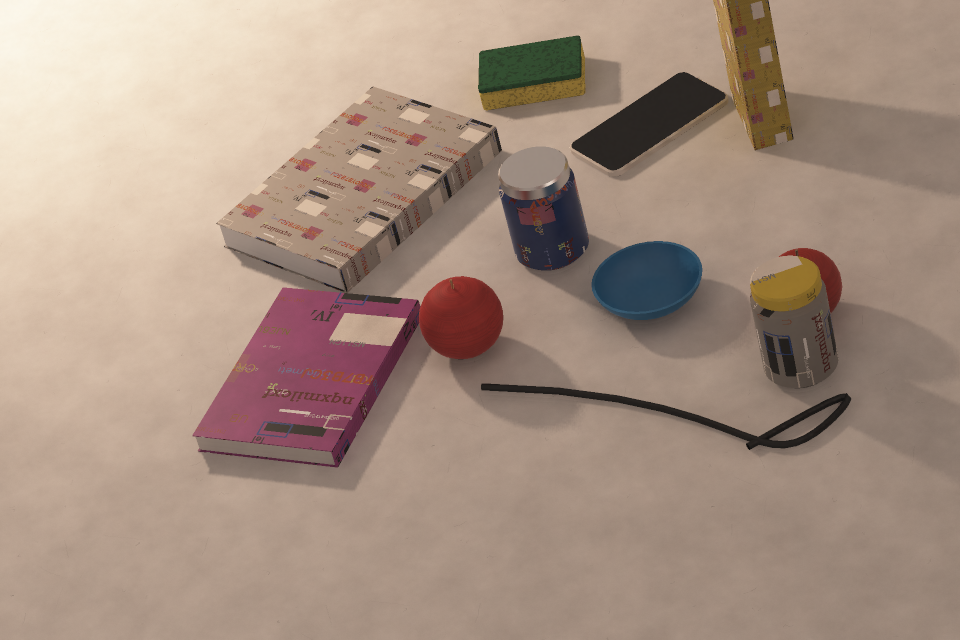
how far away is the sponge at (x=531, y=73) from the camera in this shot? Measured from the camera, the sponge at (x=531, y=73) is 3.34 m away.
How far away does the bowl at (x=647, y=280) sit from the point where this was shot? Looking through the camera, the bowl at (x=647, y=280) is about 3.08 m away.
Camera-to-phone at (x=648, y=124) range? The camera's distance to the phone at (x=648, y=124) comes out to 3.27 m.
